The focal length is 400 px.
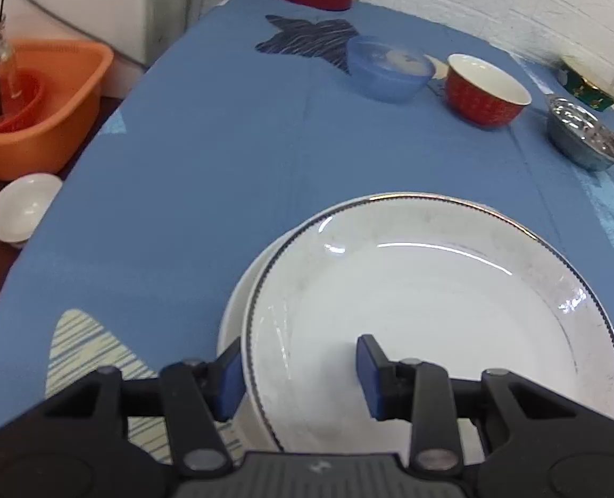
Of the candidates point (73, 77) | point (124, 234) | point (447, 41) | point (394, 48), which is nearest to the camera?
point (124, 234)

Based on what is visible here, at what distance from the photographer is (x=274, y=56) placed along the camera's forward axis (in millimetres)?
430

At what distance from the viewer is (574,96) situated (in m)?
0.638

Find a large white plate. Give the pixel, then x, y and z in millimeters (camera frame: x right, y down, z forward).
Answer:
[439, 320], at (62, 34, 177)

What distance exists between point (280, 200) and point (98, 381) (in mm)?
213

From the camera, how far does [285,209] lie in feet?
0.913

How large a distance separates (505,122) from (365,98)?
0.542 feet

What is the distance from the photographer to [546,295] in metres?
0.182

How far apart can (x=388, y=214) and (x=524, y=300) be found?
8.5cm

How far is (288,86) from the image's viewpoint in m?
0.389

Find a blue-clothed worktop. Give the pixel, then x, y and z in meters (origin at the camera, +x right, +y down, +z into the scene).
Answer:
[258, 171], at (-0.037, -0.059, 0.297)

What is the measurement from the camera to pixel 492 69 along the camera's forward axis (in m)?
0.429

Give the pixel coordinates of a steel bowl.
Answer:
(585,140)

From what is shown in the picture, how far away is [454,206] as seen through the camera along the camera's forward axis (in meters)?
0.192

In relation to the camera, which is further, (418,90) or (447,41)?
(447,41)

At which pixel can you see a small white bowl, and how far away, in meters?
[25,206], 0.418 meters

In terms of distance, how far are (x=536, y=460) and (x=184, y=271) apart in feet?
0.702

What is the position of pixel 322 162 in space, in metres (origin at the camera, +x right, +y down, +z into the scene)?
(0.012, -0.070, 0.318)

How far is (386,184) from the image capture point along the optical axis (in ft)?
1.041

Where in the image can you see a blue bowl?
(388,68)

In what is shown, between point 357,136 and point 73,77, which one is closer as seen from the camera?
point 357,136

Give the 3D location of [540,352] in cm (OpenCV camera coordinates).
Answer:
(11.7, 5.2, 17.0)

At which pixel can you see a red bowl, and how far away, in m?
(489, 97), 0.367 m
